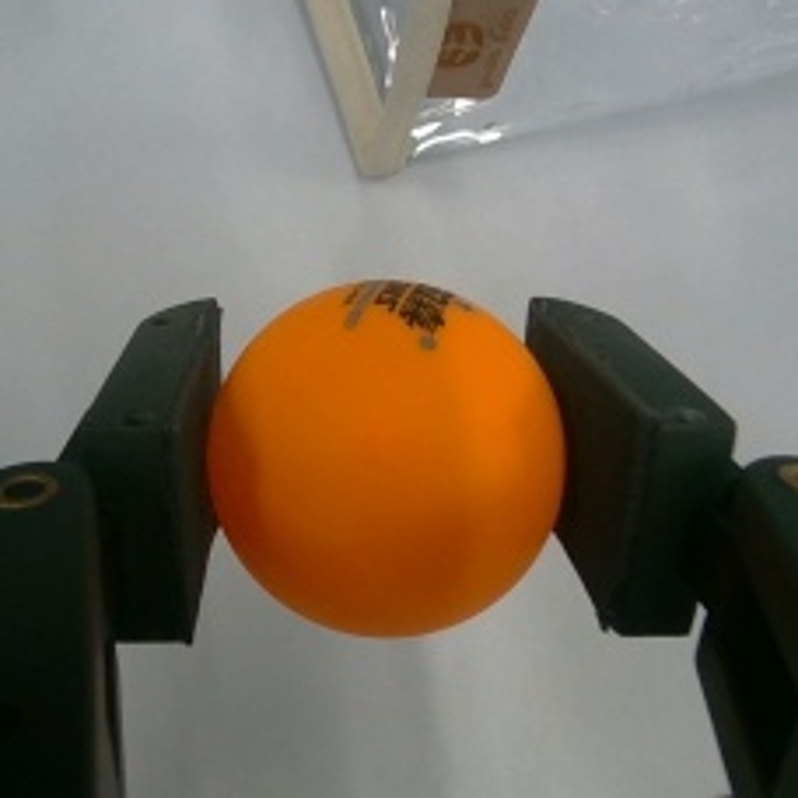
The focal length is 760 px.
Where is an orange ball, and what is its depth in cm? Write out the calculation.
Pixel: (390, 453)
Edges: (261, 333), (511, 583)
Apparent span = sqrt((511 - 261)^2 + (583 - 333)^2) = 354 px
Real span ≈ 4.1 cm
Depth = focal length * real span / apparent span = 760 * 4.1 / 354 = 8.8 cm
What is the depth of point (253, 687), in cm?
17.6
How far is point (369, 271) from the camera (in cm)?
19.3
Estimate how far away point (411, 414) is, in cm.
8.3
